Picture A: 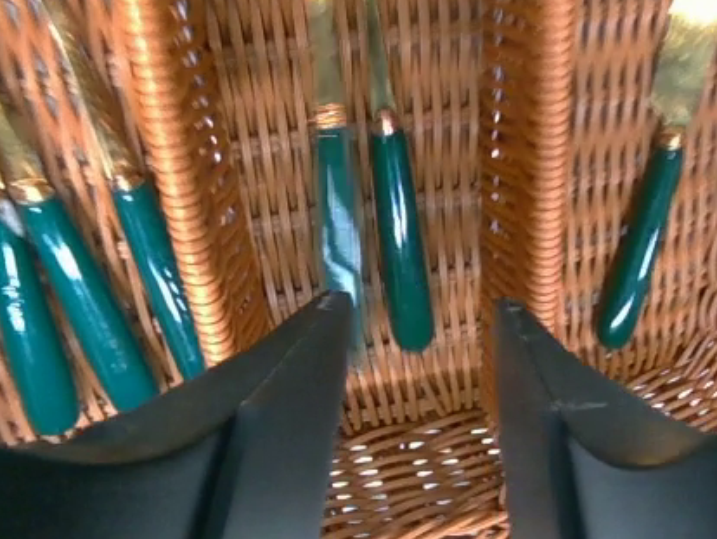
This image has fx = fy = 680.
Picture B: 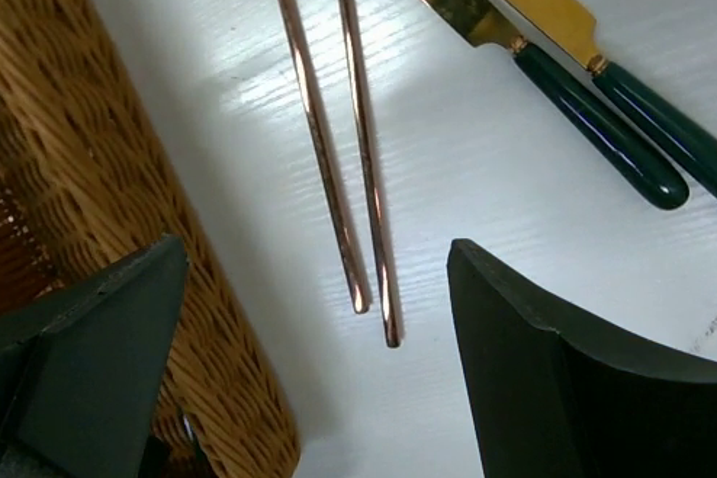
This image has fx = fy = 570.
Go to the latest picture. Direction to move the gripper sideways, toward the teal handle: right.
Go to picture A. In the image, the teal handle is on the left.
